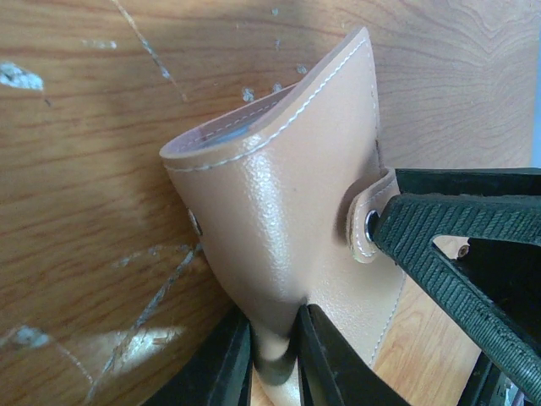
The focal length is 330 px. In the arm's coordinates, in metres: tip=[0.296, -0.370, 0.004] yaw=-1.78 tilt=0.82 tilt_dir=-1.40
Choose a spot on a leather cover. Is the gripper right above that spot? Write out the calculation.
Leather cover: at (279, 179)
Going straight down, the gripper lands at: (272, 325)
Gap right in the picture ≈ -0.010 m (as if seen from straight overhead; perspective puts the point's pixel right of the landing spot)
Gap up in the picture ≈ 0.043 m
Picture right, in the arm's axes = (cos(yaw), sin(yaw)) = (cos(-1.78), sin(-1.78)) = (-0.208, -0.978)
Picture up, in the arm's axes = (-sin(yaw), cos(yaw)) = (0.978, -0.208)
Move = gap right · picture right + gap up · picture up = -0.010 · (-0.208, -0.978) + 0.043 · (0.978, -0.208) = (0.044, 0.001) m
Target = tip + move = (0.296, -0.370) + (0.044, 0.001) = (0.340, -0.369) m
Distance to move = √(0.044² + 0.001²) = 0.044 m
Lined up (within 0.02 m)? 0.044 ≥ 0.02, so no
